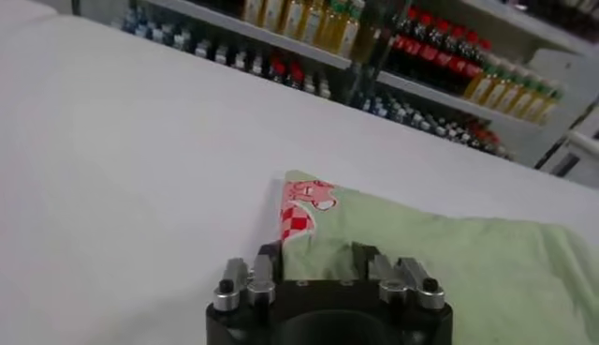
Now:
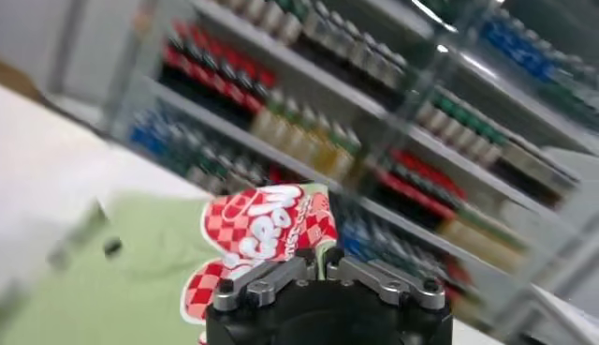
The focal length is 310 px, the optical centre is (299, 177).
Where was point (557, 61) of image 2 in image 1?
out of view
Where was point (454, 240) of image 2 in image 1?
[479, 100]
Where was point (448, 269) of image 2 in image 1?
[475, 134]
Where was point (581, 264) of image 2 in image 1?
out of view
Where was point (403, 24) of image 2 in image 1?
out of view
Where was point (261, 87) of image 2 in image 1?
out of view
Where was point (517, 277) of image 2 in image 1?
[548, 128]
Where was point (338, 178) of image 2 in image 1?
[346, 51]
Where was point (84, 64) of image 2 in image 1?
out of view
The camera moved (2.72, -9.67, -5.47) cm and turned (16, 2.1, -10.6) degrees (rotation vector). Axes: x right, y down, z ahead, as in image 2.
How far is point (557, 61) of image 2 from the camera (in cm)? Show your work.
In image 1: out of view, so can't triangulate
Estimated depth ≈ 125.1 cm
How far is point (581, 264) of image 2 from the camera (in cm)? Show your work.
In image 1: out of view, so can't triangulate
Estimated depth ≈ 211.1 cm
